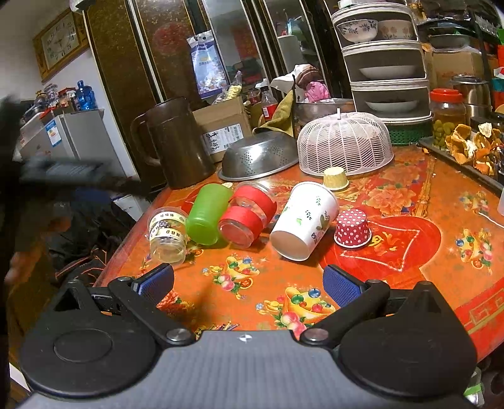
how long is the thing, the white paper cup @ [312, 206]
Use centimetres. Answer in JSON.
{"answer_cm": 10}

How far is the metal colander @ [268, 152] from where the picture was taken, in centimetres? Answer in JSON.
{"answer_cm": 56}

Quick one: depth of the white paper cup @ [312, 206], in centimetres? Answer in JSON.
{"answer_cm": 26}

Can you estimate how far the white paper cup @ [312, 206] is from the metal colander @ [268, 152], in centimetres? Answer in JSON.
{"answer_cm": 33}

